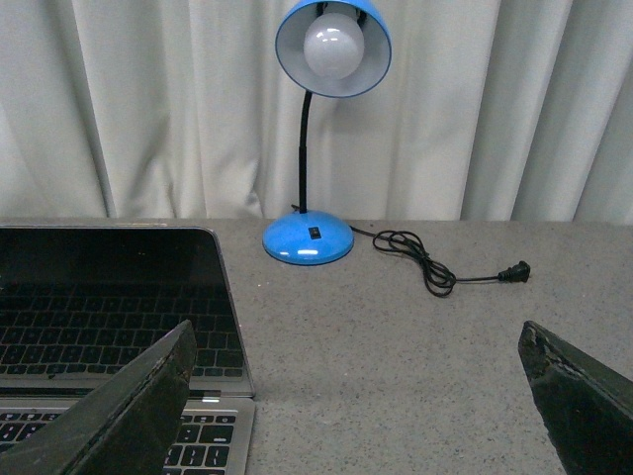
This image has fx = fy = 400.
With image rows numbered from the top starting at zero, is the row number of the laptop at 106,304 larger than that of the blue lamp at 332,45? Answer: Yes.
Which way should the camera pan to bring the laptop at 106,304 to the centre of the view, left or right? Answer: Left.
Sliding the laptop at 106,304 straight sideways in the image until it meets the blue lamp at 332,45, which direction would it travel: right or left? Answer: Right.
